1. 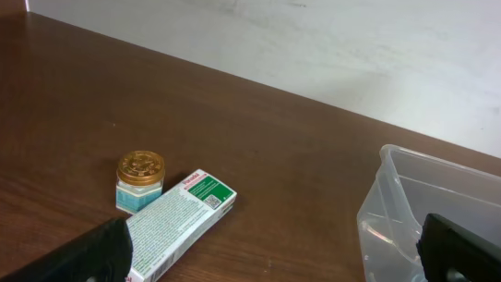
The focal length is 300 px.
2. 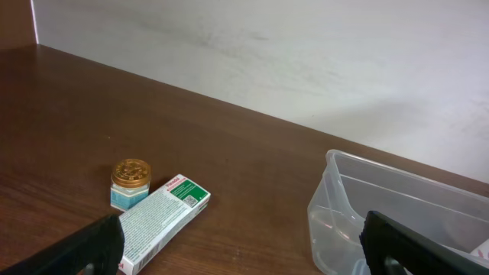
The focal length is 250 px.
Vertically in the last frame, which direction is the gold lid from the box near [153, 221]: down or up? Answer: Up
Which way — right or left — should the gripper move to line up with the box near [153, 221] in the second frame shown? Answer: Left
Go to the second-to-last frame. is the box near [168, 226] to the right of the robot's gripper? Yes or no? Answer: No
